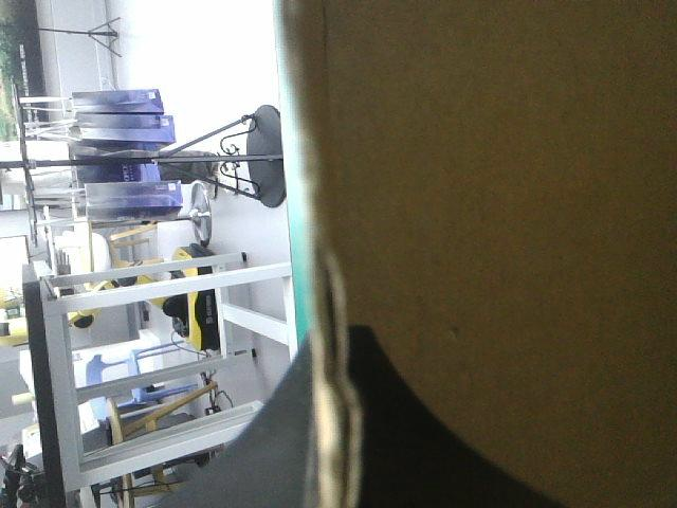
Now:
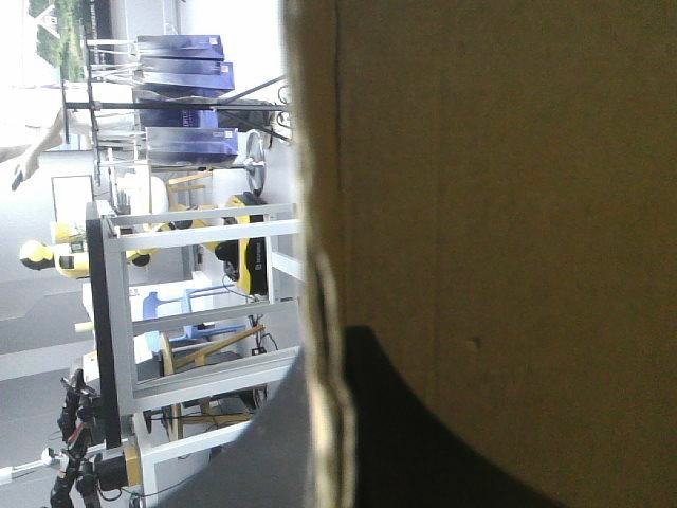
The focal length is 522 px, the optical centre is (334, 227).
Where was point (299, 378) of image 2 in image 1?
on the gripper
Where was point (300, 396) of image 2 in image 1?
on the gripper
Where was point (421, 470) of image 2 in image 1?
on the gripper
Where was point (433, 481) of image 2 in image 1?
on the gripper
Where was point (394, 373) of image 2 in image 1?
on the gripper
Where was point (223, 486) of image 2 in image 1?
on the gripper
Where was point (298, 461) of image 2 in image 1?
on the gripper
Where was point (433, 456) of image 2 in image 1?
on the gripper
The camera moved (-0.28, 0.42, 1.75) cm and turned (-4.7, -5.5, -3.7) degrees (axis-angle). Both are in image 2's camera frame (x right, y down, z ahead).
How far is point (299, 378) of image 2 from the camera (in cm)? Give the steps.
Match in image 1: it moves with the camera, so can't triangulate
Depth by eye ≈ 9.3 cm
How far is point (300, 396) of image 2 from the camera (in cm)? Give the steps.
Match in image 1: it moves with the camera, so can't triangulate
Depth by eye ≈ 8.7 cm
